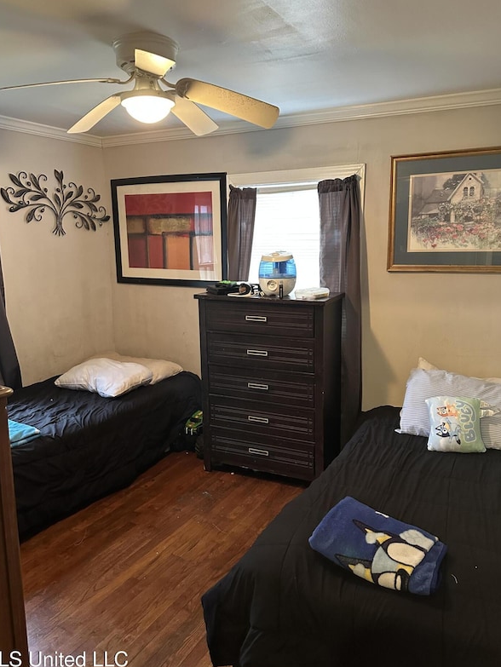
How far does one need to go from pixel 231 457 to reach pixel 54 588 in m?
1.34

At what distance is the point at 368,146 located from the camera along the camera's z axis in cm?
319

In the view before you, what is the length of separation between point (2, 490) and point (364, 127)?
9.52ft

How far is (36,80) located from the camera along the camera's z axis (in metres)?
2.51

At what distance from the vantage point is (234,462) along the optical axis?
337cm

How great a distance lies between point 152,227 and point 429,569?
10.5ft

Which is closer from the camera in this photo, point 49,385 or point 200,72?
point 200,72

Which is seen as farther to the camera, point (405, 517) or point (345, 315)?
point (345, 315)

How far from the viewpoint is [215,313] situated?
3251mm

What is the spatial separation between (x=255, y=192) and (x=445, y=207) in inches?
50.0

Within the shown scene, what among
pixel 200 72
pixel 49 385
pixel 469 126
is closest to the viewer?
pixel 200 72

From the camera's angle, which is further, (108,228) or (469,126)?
(108,228)

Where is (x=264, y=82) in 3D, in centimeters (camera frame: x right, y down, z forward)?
(7, -129, 257)

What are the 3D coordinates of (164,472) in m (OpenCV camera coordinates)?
(-0.59, 0.95, 3.45)

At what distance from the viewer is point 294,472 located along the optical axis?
318 cm

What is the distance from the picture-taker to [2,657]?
1.28 metres

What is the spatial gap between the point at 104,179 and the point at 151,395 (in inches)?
74.5

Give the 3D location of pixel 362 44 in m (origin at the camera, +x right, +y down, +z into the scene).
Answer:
(0.46, -1.19, 2.07)

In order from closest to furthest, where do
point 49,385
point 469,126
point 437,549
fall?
1. point 437,549
2. point 469,126
3. point 49,385

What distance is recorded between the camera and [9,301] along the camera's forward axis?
352 cm

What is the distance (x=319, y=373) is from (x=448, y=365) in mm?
853

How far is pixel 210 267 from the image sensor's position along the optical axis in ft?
12.6

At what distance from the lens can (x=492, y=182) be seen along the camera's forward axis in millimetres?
2897
